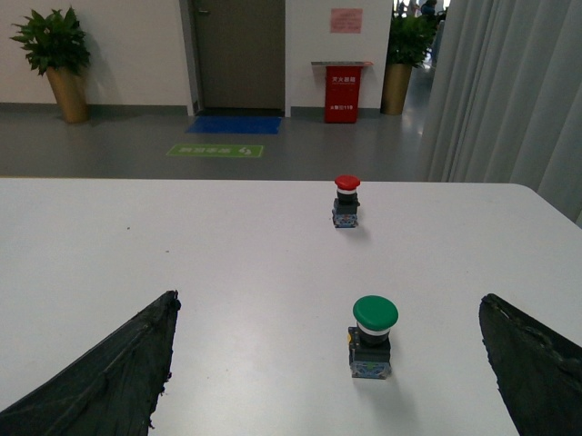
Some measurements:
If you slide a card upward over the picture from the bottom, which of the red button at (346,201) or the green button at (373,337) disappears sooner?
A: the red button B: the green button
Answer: B: the green button
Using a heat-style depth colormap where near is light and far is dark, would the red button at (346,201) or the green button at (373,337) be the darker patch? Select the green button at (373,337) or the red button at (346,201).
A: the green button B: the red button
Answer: B: the red button
